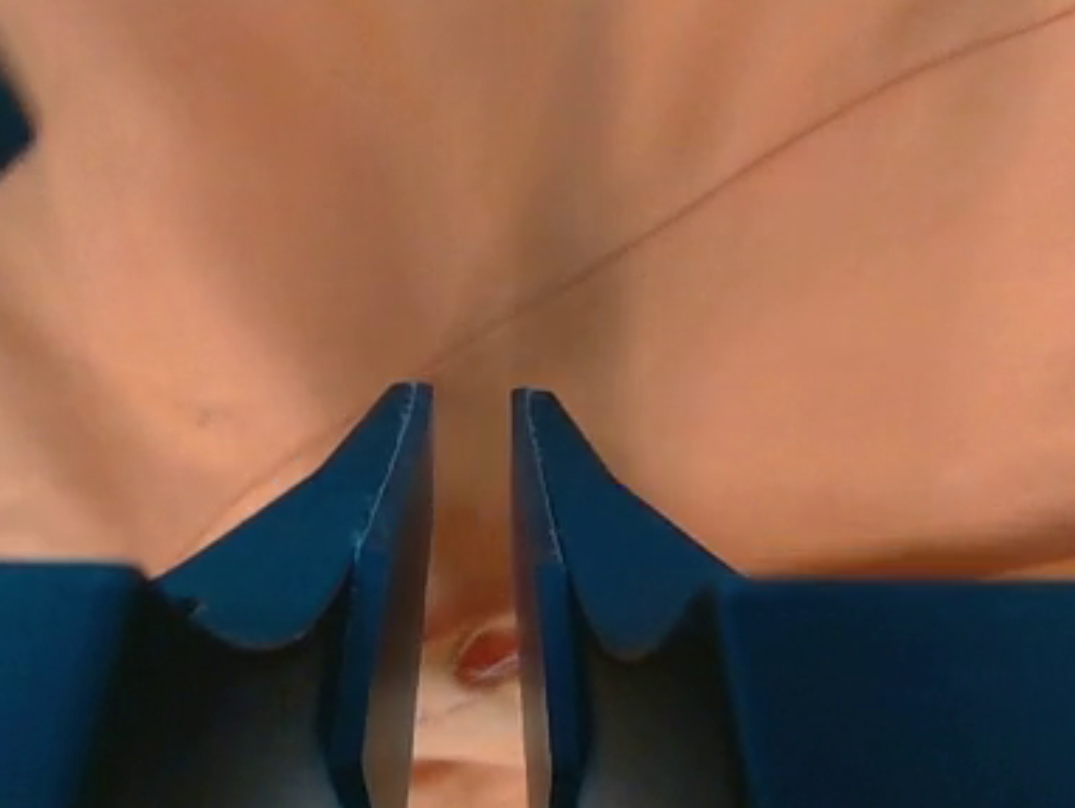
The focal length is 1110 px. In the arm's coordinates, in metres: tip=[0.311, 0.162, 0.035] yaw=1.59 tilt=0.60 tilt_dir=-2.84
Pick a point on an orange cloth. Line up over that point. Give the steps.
Orange cloth: pixel (797, 35)
Spot straight below the gripper: (474, 395)
Offset right in the picture ≈ 0.041 m
Offset up in the picture ≈ 0.050 m
Picture right, in the arm's axes = (cos(yaw), sin(yaw)) = (cos(1.59), sin(1.59)) = (-0.019, 1.000)
Picture up, in the arm's axes = (-sin(yaw), cos(yaw)) = (-1.000, -0.019)
Move = offset right * picture right + offset up * picture up = 0.041 * (-0.019, 1.000) + 0.050 * (-1.000, -0.019) = (-0.051, 0.040) m
Goal = tip + move = (0.311, 0.162) + (-0.051, 0.040) = (0.260, 0.202) m
Length of the move = sqrt((-0.051)^2 + 0.040^2) = 0.065 m
Lined up before moving (within 0.02 m)? 0.065 >= 0.02, so no
